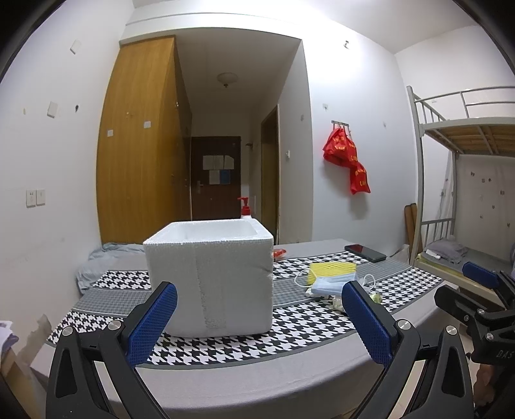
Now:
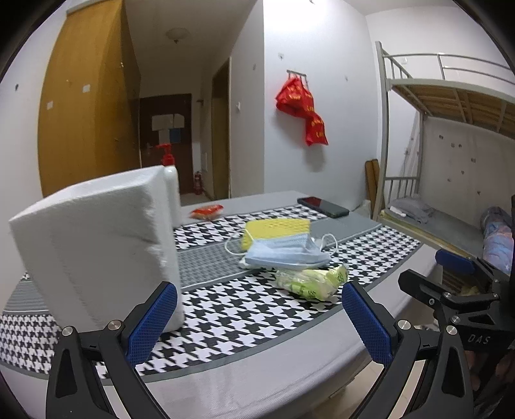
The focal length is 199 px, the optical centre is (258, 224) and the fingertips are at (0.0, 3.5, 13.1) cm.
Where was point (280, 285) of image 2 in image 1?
[335, 307]
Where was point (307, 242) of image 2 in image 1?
[355, 279]
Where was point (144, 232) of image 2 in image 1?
[267, 265]
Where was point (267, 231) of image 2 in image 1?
[326, 271]
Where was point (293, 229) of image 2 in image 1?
[344, 270]
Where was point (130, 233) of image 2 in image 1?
[257, 265]
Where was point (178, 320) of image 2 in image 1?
[268, 327]
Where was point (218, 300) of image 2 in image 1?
[292, 315]
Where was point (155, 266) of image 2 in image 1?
[268, 287]
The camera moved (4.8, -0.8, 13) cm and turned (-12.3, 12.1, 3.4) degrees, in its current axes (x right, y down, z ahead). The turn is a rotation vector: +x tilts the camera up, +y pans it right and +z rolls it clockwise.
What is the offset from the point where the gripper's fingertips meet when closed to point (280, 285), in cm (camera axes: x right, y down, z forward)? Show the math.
Match in image 1: (335, 307)
Lens distortion: too large to triangulate
Estimated depth ~ 25.4 cm
Right of the camera ~ 2.9 cm
Down from the camera ~ 8.1 cm
Offset = (right, down, depth) - fingertips = (2.9, 8.1, 25.4) - (0.0, 3.5, 13.1) = (2.9, 4.6, 12.3) cm
Between the fingers? no
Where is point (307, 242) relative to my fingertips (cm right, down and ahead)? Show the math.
Match in image 1: (355, 279)
Lens distortion: too large to triangulate
Estimated depth ~ 25.6 cm
Right of the camera = (x - centre x) * depth / focal length = (307 - 258) * 25.6 / 199 = 6.3 cm
Down from the camera = (y - centre y) * depth / focal length = (242 - 224) * 25.6 / 199 = 2.3 cm
Offset = (right, down, depth) - fingertips = (6.3, 2.3, 25.6) - (0.0, 3.5, 13.1) = (6.3, -1.2, 12.5) cm
Between the fingers? no
